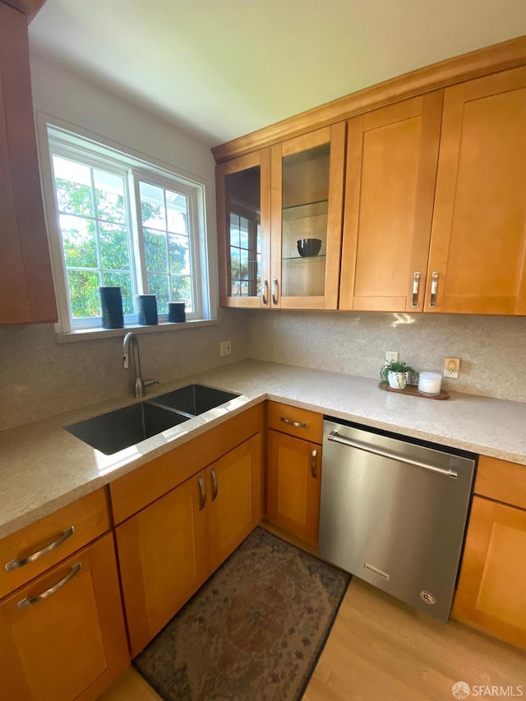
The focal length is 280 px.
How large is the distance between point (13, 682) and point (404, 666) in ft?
4.28

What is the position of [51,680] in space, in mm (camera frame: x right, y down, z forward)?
(-614, 957, 816)

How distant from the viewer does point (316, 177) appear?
5.02ft

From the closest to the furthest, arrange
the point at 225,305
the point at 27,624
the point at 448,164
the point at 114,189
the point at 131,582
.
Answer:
1. the point at 27,624
2. the point at 131,582
3. the point at 448,164
4. the point at 114,189
5. the point at 225,305

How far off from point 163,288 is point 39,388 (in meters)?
0.83

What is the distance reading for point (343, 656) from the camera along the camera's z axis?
112 centimetres

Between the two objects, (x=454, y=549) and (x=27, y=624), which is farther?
(x=454, y=549)

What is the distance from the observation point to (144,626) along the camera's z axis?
3.49 feet

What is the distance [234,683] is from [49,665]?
0.65m

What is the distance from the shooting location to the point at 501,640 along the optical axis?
1168 millimetres

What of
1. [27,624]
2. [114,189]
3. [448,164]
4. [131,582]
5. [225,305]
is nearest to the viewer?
[27,624]

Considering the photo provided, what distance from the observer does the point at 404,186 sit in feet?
4.12

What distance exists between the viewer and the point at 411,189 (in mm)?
1247

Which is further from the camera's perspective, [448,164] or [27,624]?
[448,164]

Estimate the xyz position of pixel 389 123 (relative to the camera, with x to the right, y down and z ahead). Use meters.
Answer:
(0.56, -1.01, 1.25)

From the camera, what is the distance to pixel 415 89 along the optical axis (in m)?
1.17

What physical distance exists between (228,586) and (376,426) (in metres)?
1.08

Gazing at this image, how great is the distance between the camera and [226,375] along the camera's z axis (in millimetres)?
1826

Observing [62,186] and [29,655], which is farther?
[62,186]

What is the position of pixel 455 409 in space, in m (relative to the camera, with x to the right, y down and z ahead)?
(0.89, 0.27, 1.30)

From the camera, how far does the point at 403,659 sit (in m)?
1.12

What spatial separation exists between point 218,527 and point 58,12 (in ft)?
6.73

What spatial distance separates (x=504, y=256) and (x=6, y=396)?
6.73 feet
